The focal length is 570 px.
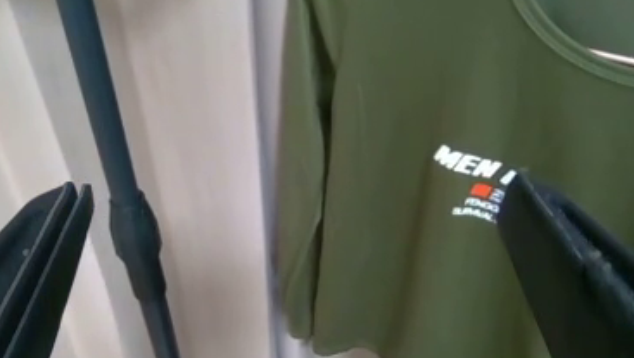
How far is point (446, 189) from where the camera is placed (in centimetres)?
49.3

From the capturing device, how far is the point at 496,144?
44.7 cm

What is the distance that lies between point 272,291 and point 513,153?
1.260 feet

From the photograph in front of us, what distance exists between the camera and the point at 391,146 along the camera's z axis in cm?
49.9

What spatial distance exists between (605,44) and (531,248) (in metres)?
0.287

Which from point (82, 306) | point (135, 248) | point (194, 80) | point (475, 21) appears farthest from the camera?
point (82, 306)

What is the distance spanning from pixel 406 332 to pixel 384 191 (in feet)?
0.599

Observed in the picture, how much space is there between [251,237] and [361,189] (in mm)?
178

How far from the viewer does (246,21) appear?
1.632ft

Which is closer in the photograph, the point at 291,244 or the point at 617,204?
the point at 617,204

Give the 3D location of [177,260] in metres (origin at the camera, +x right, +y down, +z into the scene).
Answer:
(-0.177, 0.102, 0.686)

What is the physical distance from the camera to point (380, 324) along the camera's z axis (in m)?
0.667

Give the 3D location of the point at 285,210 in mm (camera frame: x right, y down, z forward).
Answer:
(-35, 33, 593)

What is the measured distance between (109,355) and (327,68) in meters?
0.530

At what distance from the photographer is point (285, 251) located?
633 mm

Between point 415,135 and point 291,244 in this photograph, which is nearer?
point 415,135

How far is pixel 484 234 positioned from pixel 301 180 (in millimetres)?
179

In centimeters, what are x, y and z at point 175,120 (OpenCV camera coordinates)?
(-14.3, -5.8, 55.7)

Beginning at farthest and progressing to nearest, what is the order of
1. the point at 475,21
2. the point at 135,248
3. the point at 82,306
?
1. the point at 82,306
2. the point at 475,21
3. the point at 135,248

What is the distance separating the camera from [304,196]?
575 mm

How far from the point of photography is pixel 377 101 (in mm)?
482

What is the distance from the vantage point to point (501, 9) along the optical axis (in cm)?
39.4
